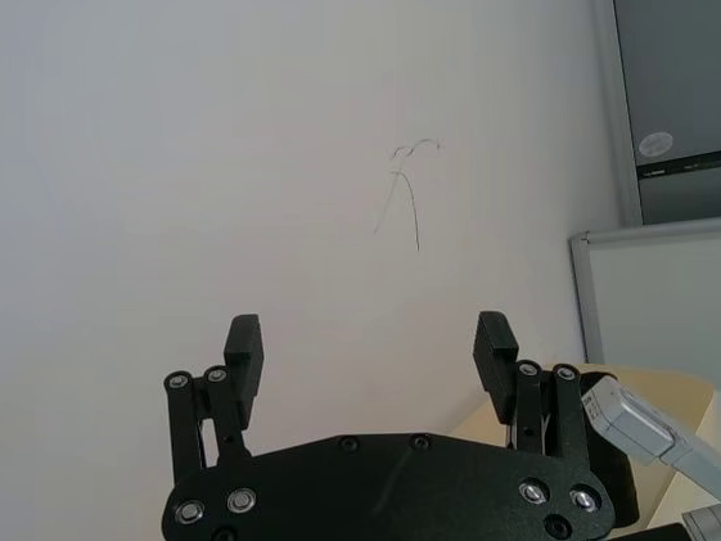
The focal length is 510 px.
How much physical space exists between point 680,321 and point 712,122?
42.0 cm

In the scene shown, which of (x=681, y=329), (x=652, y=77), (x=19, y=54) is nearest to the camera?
(x=19, y=54)

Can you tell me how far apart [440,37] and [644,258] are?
525 mm

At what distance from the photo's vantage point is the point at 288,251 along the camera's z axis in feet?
1.816

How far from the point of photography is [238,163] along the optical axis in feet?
1.693

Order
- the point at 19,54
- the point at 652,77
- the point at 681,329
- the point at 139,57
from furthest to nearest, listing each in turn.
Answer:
the point at 652,77
the point at 681,329
the point at 139,57
the point at 19,54

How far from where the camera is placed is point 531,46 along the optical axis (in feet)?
2.986

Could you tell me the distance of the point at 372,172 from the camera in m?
0.642

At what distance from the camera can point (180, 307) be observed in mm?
471

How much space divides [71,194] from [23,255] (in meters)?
0.060

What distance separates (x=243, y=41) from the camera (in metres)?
0.524

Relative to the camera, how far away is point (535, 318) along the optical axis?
35.31 inches

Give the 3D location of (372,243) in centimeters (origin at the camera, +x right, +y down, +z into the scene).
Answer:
(1.5, -3.3, 63.8)

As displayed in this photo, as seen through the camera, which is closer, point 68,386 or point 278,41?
point 68,386

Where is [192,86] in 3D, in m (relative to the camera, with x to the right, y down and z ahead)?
(-0.159, -0.174, 0.485)

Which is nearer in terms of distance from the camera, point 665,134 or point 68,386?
point 68,386

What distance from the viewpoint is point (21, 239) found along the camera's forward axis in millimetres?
389

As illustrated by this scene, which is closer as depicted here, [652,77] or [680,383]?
[680,383]

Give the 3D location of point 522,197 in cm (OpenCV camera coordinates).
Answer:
(28.0, -12.6, 87.7)

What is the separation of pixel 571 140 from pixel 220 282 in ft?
2.594

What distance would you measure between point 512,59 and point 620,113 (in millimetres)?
391

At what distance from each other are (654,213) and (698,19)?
0.381 m

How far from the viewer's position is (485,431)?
2.190ft
